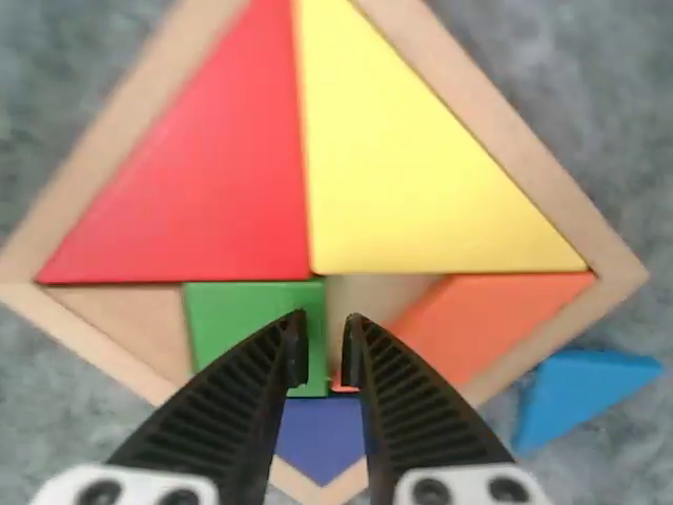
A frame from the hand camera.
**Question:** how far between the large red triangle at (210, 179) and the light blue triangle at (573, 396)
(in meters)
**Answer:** Roughly 0.116m.

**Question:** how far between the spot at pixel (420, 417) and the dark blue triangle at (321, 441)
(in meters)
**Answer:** Roughly 0.063m.

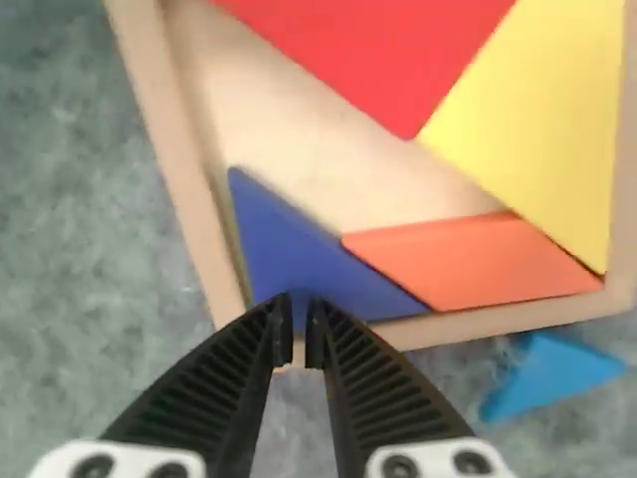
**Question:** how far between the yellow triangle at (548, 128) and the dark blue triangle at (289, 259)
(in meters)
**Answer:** Roughly 0.075m.

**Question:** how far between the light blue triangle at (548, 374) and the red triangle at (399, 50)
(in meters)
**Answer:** Roughly 0.109m.

